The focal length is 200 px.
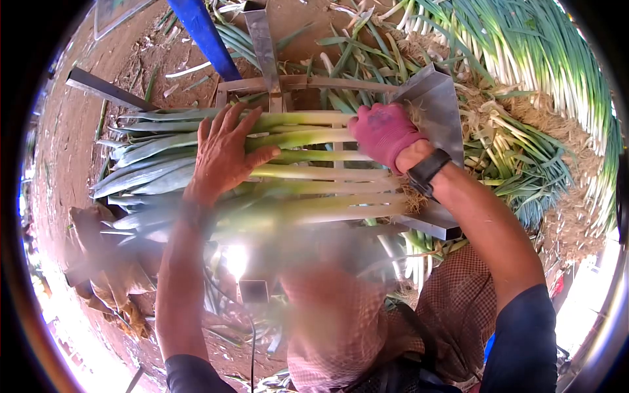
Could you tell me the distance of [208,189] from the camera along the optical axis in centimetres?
23.0

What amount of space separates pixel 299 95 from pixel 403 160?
1.716ft

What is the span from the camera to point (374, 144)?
26.9cm

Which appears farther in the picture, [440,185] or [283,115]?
[283,115]

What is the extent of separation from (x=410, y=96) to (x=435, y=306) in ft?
1.619

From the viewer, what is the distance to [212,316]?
65.6cm

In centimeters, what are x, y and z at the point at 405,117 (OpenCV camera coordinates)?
(11.1, -11.7, 25.5)

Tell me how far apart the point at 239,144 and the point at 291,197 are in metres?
0.130

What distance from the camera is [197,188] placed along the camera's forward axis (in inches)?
8.67

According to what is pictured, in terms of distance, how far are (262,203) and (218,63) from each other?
352 millimetres

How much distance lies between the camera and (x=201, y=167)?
0.768 feet

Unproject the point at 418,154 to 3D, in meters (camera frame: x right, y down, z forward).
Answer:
(0.117, -0.058, 0.237)

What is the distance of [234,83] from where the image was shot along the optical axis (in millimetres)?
333

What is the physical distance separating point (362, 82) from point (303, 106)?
1.061ft

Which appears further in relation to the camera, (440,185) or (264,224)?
(264,224)

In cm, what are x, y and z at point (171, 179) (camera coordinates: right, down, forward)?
(-27.0, -3.4, 26.8)

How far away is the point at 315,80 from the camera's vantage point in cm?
36.3

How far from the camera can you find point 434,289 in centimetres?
44.5

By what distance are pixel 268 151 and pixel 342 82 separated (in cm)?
22.9

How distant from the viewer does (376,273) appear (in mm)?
695
